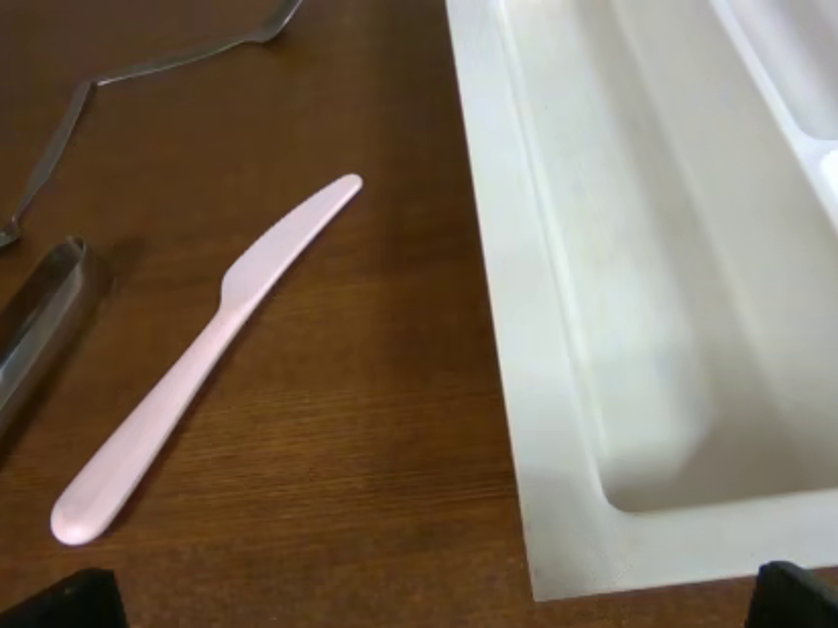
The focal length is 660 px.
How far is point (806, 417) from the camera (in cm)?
18.9
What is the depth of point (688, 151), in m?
0.252
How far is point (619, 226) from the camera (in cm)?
24.4
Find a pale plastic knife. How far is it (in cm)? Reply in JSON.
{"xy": [102, 486], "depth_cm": 21.8}
